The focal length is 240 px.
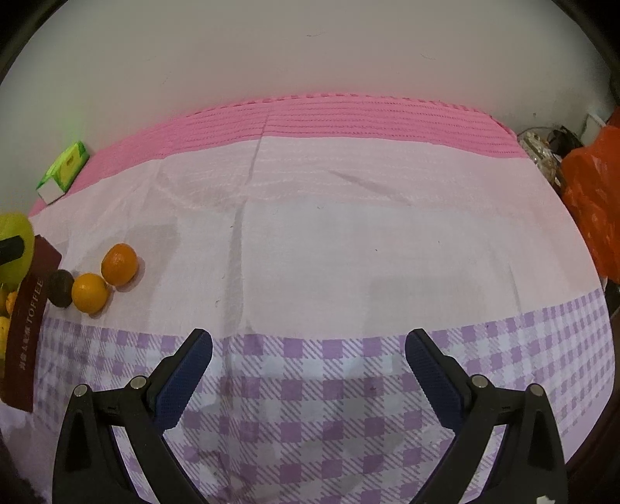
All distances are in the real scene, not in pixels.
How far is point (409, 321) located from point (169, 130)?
0.449 m

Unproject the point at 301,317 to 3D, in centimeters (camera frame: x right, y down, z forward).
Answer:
(-0.4, 3.5, 15.5)

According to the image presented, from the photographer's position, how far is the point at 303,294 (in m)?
0.163

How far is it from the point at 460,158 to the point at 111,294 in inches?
17.02

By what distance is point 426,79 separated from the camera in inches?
11.78

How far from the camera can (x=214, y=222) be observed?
20.1 centimetres

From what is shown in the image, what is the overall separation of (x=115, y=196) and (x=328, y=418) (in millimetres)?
357

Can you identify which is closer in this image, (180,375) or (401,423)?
(180,375)

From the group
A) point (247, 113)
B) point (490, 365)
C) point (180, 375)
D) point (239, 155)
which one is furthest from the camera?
point (247, 113)

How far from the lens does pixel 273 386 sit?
0.123 m

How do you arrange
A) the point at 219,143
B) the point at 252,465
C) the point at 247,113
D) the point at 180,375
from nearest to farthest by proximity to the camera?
the point at 180,375, the point at 252,465, the point at 219,143, the point at 247,113

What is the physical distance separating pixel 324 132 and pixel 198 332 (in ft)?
0.918

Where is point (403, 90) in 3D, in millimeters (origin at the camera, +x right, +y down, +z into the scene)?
(174, -315, 324)

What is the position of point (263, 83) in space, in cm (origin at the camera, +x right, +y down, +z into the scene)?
(-7.7, -30.9, 31.8)

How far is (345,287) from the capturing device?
0.544ft

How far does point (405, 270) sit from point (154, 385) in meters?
0.171

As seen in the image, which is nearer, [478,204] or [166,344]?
[166,344]

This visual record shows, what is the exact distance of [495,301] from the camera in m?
0.152

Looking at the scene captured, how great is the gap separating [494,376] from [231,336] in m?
0.190

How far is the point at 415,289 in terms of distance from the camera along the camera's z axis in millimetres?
163

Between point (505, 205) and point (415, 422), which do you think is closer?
point (415, 422)

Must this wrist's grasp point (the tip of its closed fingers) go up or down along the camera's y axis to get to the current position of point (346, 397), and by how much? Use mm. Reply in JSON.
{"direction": "down", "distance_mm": 44}

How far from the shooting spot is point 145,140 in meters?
0.317

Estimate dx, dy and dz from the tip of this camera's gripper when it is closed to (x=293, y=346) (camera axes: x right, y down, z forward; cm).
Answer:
(-1.0, 1.4, 1.1)

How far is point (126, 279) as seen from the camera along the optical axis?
16.1 centimetres

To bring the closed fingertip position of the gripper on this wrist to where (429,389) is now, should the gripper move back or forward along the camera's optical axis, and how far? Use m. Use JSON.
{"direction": "back", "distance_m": 0.051}

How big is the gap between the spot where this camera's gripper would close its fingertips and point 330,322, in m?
0.027
